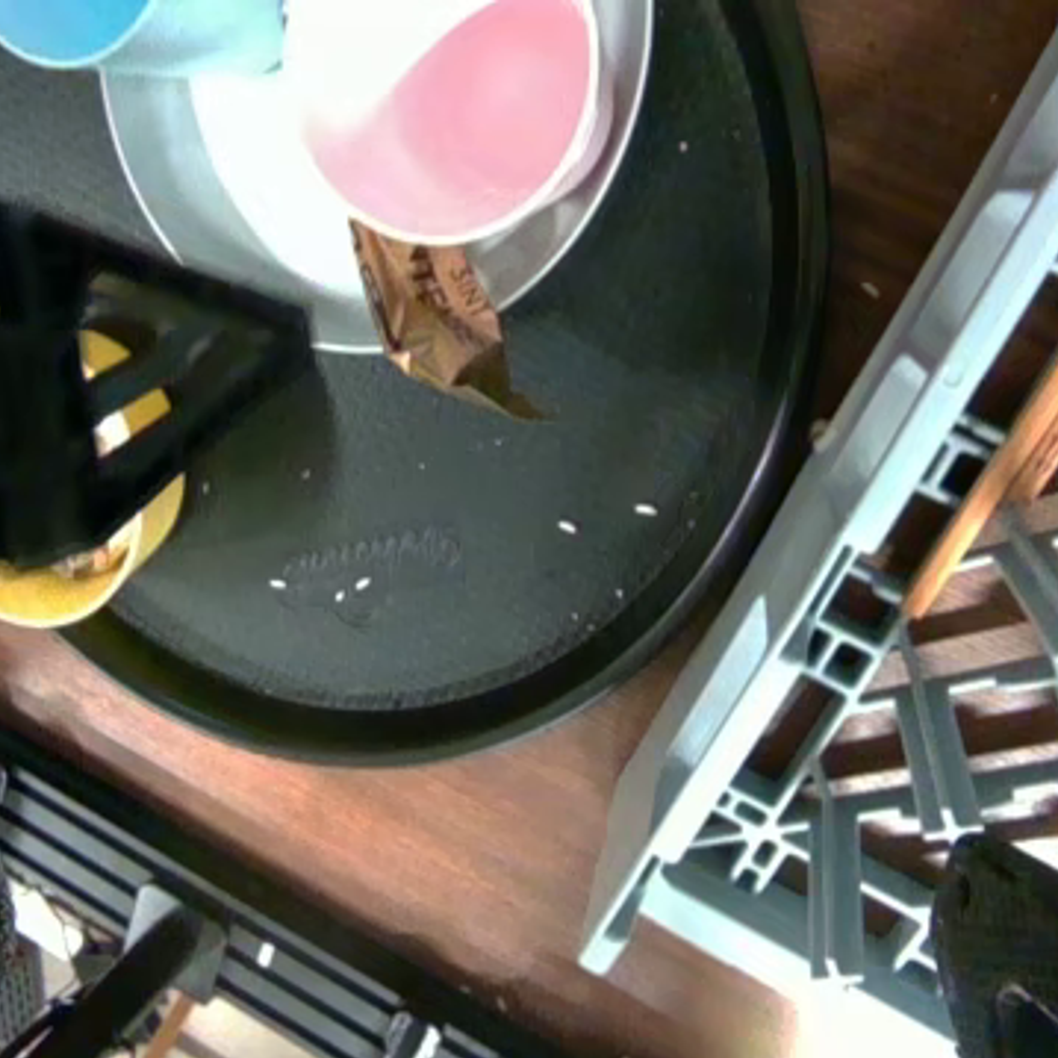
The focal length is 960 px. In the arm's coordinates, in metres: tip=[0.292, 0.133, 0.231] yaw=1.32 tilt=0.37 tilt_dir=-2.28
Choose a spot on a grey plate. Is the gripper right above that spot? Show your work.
Grey plate: at (240, 204)
Where the gripper would land: (699, 451)
Offset right in the picture ≈ -0.166 m
Offset up in the picture ≈ 0.078 m
Picture right, in the arm's axes = (cos(yaw), sin(yaw)) = (cos(1.32), sin(1.32)) = (0.248, 0.969)
Picture up, in the arm's axes = (-sin(yaw), cos(yaw)) = (-0.969, 0.248)
Move = offset right * picture right + offset up * picture up = -0.166 * (0.248, 0.969) + 0.078 * (-0.969, 0.248) = (-0.117, -0.142) m
Target = tip + move = (0.292, 0.133) + (-0.117, -0.142) = (0.175, -0.009) m
Length of the move = sqrt((-0.117)^2 + (-0.142)^2) = 0.184 m
Lined up (within 0.02 m)? 0.184 >= 0.02, so no
